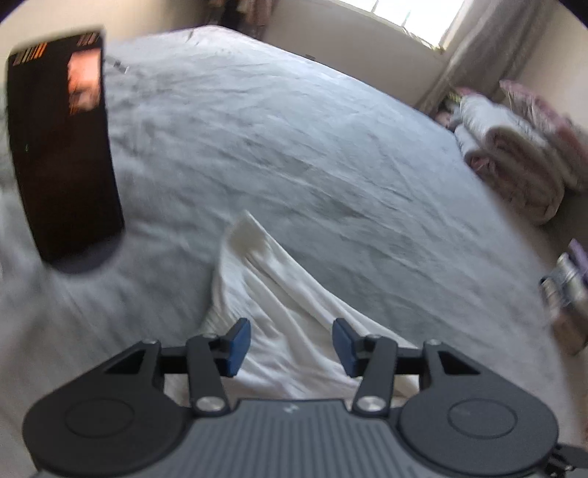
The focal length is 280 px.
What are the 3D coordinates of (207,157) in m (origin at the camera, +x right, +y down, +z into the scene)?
(-0.108, -0.132, 0.332)

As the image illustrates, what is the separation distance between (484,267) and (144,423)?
21.46 inches

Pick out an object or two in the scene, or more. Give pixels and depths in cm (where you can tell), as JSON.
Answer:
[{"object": "dark phone", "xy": [63, 147]}, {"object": "white garment", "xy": [279, 294], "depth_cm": 24.3}]

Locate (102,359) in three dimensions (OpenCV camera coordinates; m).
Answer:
(-0.135, 0.073, 0.154)

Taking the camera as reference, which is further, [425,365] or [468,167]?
[468,167]

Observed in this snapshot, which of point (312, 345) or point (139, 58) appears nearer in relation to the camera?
point (312, 345)

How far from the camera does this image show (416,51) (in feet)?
5.375

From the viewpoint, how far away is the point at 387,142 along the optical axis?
61.9 cm

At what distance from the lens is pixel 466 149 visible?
2.908ft

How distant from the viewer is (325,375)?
20.7 cm

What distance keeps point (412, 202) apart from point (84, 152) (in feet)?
1.570

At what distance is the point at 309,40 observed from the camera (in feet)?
5.972

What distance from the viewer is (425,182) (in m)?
0.543

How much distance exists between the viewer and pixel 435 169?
63.9cm

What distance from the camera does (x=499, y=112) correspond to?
0.800 meters

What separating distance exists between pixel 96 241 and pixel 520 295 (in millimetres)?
682

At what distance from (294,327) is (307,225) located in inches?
5.12

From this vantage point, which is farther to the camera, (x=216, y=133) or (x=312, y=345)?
(x=216, y=133)
